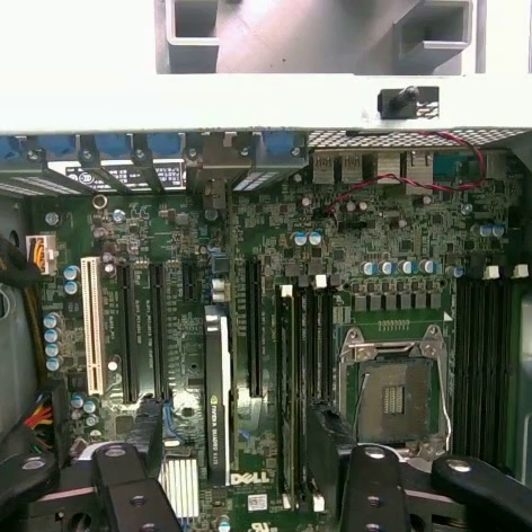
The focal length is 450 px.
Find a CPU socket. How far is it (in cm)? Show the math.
Location: (395, 395)
Endpoints: (338, 394), (444, 391)
Apparent size = sqrt((444 - 338)**2 + (394 - 391)**2) = 106 px
True size ~ 7.4 cm
Distance = focal length * true size / apparent size = 450 * 7.4 / 106 = 31.4 cm
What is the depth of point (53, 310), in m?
0.282
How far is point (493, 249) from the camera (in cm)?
29.7
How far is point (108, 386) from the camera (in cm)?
28.8
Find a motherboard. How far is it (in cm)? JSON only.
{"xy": [386, 242], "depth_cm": 29.3}
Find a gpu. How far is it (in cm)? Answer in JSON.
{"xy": [216, 388], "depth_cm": 22.0}
